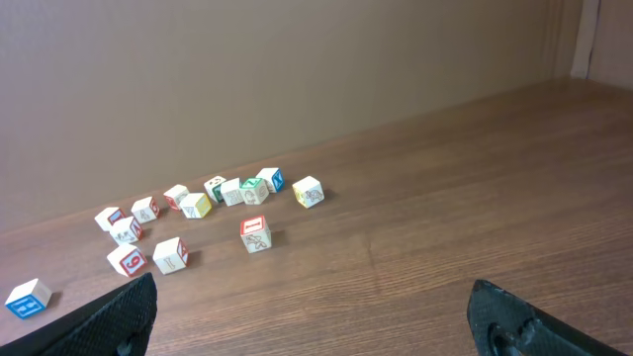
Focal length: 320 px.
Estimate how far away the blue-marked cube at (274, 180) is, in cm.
51.0
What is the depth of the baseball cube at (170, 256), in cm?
40.3
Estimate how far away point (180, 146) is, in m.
0.609
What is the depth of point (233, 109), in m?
0.585
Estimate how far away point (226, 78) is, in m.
0.556
